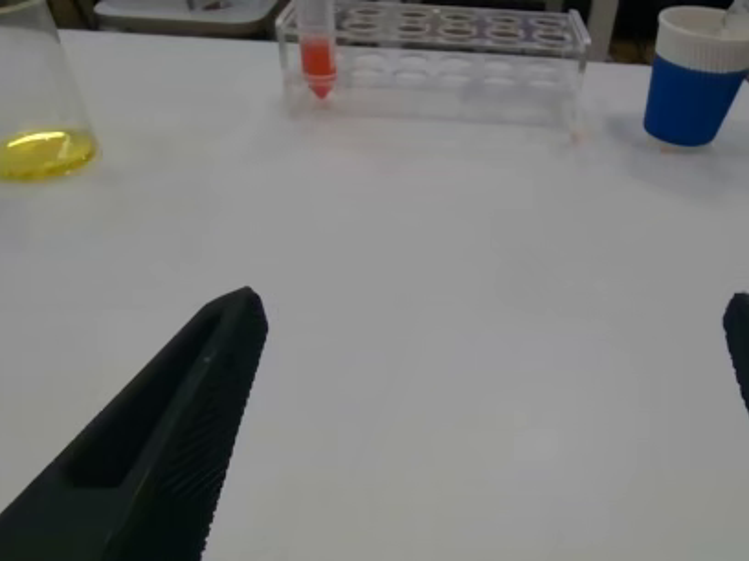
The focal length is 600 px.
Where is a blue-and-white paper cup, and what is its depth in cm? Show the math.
Pixel: (705, 48)
Endpoints: (651, 70), (740, 83)
Size in the image = sqrt((740 - 651)^2 + (83 - 70)^2) = 90 px
Real size ≈ 6.5 cm
Depth = focal length * real size / size in the image = 600 * 6.5 / 90 = 43.3 cm
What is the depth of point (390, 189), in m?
0.42
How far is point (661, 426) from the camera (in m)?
0.28
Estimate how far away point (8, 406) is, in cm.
27.2
